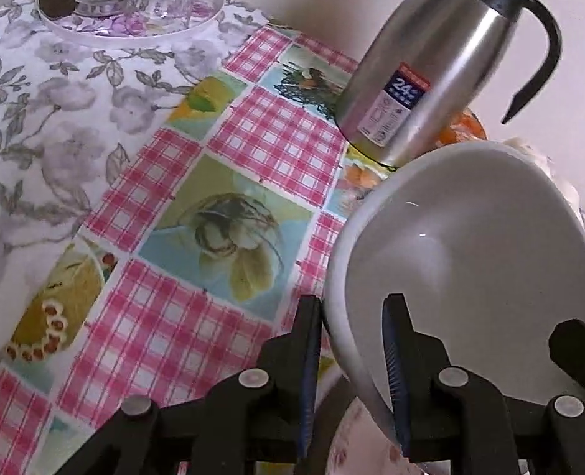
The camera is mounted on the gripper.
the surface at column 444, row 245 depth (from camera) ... 16.1 cm.
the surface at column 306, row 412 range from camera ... 7.6 cm.
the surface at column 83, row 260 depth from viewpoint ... 25.1 cm.
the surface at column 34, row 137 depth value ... 27.8 cm.
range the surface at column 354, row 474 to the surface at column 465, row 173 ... 19.1 cm.
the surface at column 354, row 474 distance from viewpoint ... 20.4 cm.
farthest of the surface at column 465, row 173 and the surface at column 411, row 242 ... The surface at column 411, row 242.
